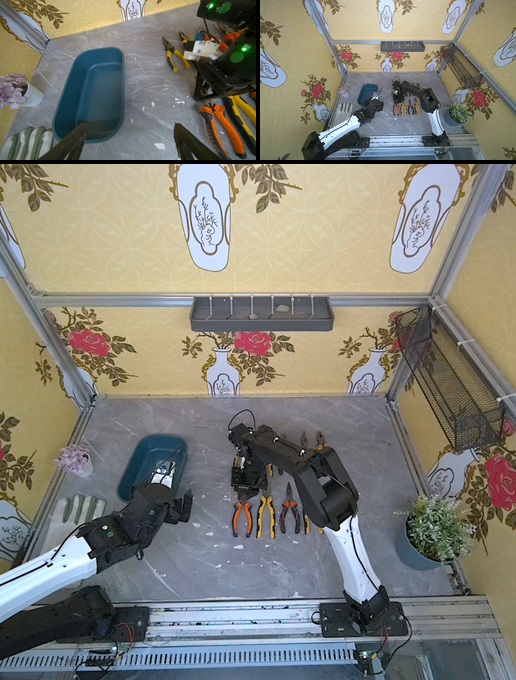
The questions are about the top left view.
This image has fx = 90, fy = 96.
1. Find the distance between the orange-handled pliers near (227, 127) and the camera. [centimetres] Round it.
Roughly 20 centimetres
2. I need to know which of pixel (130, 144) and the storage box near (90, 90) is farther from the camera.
The storage box near (90, 90)
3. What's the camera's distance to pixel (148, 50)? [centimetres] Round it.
Roughly 35 centimetres
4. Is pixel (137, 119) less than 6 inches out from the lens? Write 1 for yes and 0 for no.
0
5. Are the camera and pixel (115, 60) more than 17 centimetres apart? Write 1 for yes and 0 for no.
1
